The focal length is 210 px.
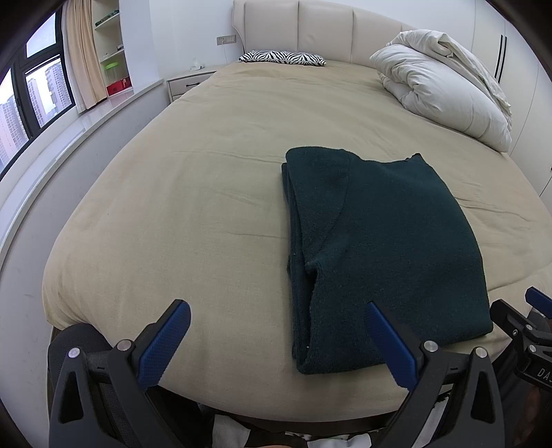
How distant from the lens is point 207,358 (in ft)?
0.47

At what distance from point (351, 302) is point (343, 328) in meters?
0.02

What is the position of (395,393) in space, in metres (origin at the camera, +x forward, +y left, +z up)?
(0.120, -0.100, -0.129)

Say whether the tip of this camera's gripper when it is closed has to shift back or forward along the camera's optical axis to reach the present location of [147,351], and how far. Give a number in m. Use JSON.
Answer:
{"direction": "back", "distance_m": 0.068}

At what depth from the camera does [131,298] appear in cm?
16.7

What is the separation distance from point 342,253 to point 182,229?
0.17m

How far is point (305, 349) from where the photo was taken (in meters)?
0.13

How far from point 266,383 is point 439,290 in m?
0.17

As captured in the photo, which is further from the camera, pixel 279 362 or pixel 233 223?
pixel 233 223

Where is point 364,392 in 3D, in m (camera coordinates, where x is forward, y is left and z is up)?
(0.125, -0.070, -0.121)

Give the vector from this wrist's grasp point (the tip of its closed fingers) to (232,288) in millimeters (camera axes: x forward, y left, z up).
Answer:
(50, 38, -8)

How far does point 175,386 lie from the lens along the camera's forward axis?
0.13 m

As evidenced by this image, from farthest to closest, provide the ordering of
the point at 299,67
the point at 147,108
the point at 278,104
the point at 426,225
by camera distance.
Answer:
the point at 147,108 → the point at 299,67 → the point at 278,104 → the point at 426,225

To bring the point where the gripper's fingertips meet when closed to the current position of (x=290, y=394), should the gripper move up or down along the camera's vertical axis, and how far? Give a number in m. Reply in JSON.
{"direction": "down", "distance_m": 0.082}

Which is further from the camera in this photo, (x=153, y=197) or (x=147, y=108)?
(x=147, y=108)

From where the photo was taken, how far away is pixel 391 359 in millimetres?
73

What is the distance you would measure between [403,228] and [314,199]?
0.320 ft

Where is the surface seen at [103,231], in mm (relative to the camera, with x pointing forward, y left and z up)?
(215, 230, 11)

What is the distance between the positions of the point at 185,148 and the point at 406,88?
2.777ft

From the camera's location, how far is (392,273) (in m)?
0.16

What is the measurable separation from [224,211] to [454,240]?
26.7 cm

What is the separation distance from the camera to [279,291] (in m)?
0.18

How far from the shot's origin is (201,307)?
0.551ft

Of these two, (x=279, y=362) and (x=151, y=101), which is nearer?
(x=279, y=362)

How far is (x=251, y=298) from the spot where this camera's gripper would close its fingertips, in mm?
51

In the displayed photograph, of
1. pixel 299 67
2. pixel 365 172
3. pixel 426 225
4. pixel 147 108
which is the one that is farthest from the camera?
pixel 147 108

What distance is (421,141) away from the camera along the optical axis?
1.276 ft
